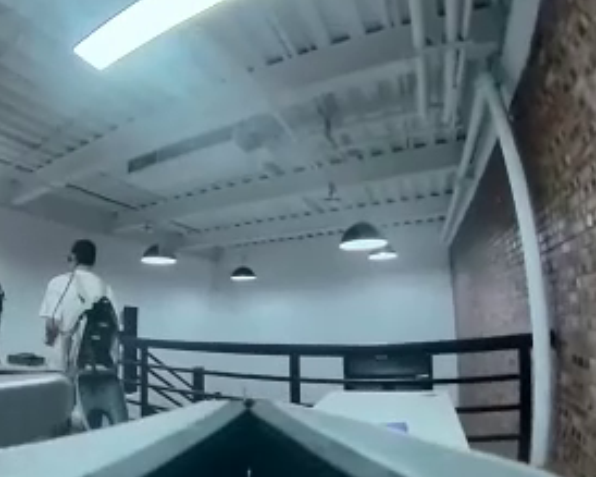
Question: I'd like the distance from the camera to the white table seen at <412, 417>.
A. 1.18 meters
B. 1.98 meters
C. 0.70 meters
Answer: A

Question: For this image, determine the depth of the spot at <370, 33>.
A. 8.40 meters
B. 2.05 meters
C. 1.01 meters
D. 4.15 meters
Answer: B

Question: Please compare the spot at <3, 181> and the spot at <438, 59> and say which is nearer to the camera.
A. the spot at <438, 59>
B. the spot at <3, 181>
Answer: A

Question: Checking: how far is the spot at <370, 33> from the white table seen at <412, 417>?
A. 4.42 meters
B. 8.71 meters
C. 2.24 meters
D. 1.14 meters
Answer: C

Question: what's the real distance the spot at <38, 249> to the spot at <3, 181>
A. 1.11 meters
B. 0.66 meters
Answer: A

